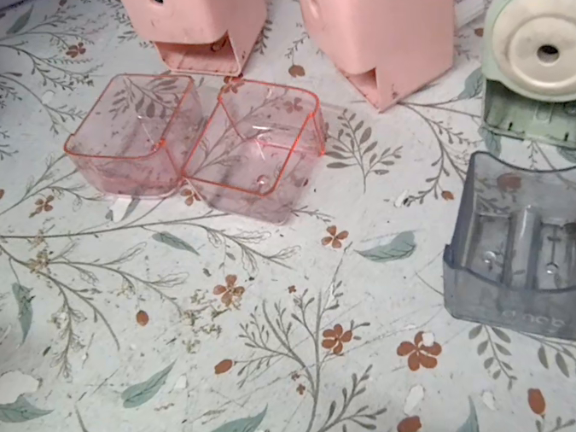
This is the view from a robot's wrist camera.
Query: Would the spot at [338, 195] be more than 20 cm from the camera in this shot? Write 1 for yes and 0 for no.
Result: 1
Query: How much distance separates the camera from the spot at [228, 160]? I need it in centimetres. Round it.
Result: Looking through the camera, the spot at [228, 160] is about 32 cm away.
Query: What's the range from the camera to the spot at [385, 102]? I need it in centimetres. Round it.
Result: From where the picture was taken, the spot at [385, 102] is about 31 cm away.
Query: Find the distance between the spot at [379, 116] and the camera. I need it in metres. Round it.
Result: The spot at [379, 116] is at a depth of 0.32 m.
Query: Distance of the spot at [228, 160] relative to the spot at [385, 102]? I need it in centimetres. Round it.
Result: Going straight from the spot at [385, 102] to the spot at [228, 160] covers 9 cm.
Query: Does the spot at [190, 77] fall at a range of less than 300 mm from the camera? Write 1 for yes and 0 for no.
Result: 0
